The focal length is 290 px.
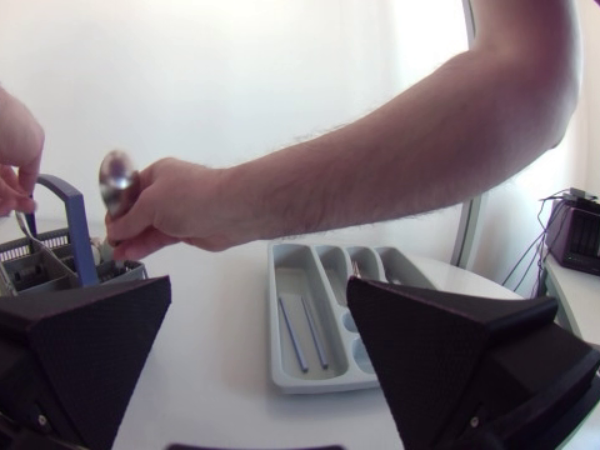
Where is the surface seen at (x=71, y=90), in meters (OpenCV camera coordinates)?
(-0.698, -0.419, 0.599)

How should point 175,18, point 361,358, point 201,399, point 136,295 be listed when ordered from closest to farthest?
1. point 136,295
2. point 201,399
3. point 361,358
4. point 175,18

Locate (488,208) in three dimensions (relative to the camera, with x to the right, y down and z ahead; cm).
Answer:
(73.3, -5.4, 92.7)

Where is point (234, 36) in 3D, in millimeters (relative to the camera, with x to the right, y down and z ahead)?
(-167, -522, 649)

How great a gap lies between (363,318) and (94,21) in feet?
3.402

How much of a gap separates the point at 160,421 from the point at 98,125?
813 mm

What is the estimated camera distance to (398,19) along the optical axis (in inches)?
27.22

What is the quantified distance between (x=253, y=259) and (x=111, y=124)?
0.575 metres

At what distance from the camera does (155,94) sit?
2.169 feet

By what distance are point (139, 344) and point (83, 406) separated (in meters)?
0.031

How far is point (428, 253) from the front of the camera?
931mm

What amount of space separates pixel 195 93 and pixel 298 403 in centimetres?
74.8

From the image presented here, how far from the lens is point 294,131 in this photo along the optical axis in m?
0.753

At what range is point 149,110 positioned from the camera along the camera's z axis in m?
0.671

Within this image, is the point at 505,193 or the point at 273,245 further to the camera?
the point at 505,193

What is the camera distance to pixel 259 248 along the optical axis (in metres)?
0.695

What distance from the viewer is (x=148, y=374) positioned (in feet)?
0.843

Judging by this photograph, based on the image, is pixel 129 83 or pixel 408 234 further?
pixel 408 234

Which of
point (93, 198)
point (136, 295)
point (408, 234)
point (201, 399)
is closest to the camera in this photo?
point (136, 295)

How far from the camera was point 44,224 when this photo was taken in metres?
0.639

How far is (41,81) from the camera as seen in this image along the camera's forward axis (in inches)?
21.98

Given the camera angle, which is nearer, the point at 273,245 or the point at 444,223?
the point at 273,245

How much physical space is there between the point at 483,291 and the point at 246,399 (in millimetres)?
530
